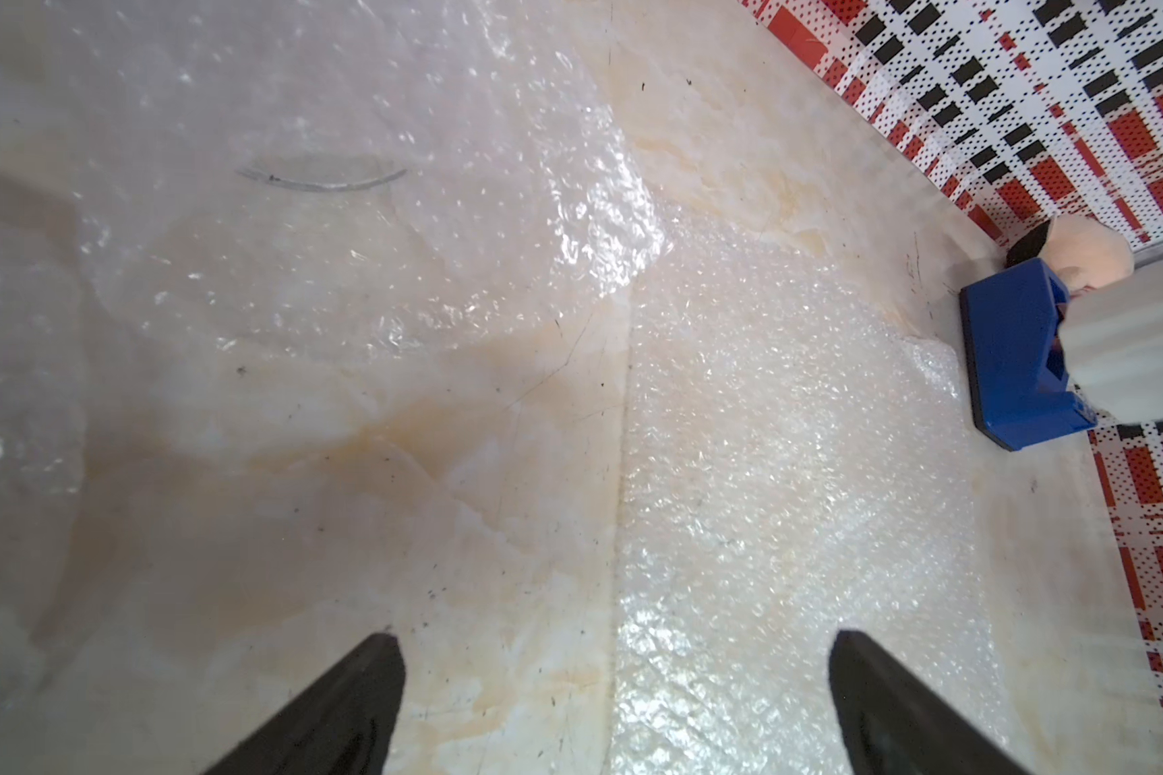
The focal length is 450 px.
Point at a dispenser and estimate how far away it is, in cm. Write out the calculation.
Pixel: (1010, 364)
Edge pixels: (1003, 271), (1040, 442)
Size in the image = sqrt((1040 - 1003)**2 + (442 - 271)**2) = 175 px
Actual size ~ 15.4 cm
Distance = focal length * actual size / size in the image = 450 * 15.4 / 175 = 39.6 cm
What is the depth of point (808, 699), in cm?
22.0
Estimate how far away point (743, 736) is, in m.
0.196
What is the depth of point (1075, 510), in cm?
48.4
